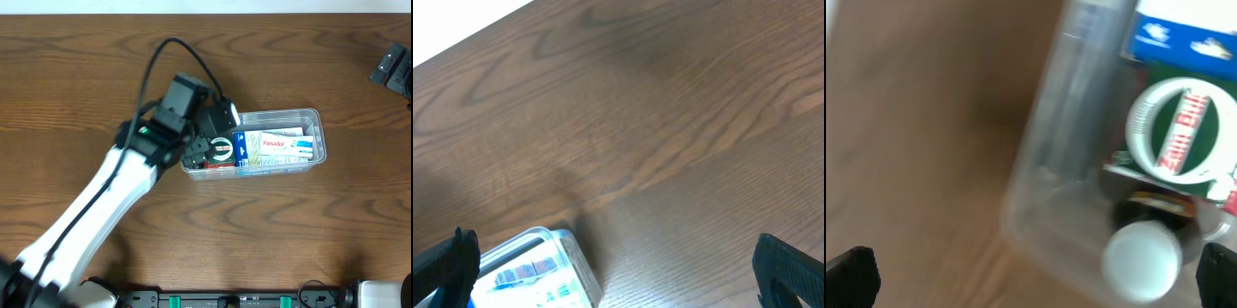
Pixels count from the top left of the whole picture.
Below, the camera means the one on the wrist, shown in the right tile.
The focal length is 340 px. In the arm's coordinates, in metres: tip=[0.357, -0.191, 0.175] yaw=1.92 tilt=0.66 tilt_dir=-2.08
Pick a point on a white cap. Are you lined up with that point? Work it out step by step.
White cap: at (1141, 260)
Spot straight below the gripper: (1136, 192)
Gap right in the picture ≈ 0.020 m
Gap up in the picture ≈ -0.017 m
Picture right, in the arm's axes = (cos(yaw), sin(yaw)) = (cos(1.92), sin(1.92)) = (-0.342, 0.940)
Picture up, in the arm's axes = (-sin(yaw), cos(yaw)) = (-0.940, -0.342)
Move = gap right * picture right + gap up * picture up = 0.020 * (-0.342, 0.940) + (-0.017) * (-0.940, -0.342) = (0.009, 0.025) m
Target = tip + move = (0.357, -0.191) + (0.009, 0.025) = (0.366, -0.166) m
Distance to move = sqrt(0.009^2 + 0.025^2) = 0.027 m
Lined up (within 0.02 m)? 0.027 >= 0.02, so no
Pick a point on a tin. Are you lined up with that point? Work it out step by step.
Tin: at (1185, 128)
Spot straight below the gripper: (1136, 192)
Gap right in the picture ≈ 0.037 m
Gap up in the picture ≈ 0.046 m
Picture right, in the arm's axes = (cos(yaw), sin(yaw)) = (cos(1.92), sin(1.92)) = (-0.342, 0.940)
Picture up, in the arm's axes = (-sin(yaw), cos(yaw)) = (-0.940, -0.342)
Move = gap right * picture right + gap up * picture up = 0.037 * (-0.342, 0.940) + 0.046 * (-0.940, -0.342) = (-0.056, 0.019) m
Target = tip + move = (0.357, -0.191) + (-0.056, 0.019) = (0.301, -0.172) m
Distance to move = sqrt((-0.056)^2 + 0.019^2) = 0.059 m
Lined up (within 0.02 m)? 0.059 >= 0.02, so no
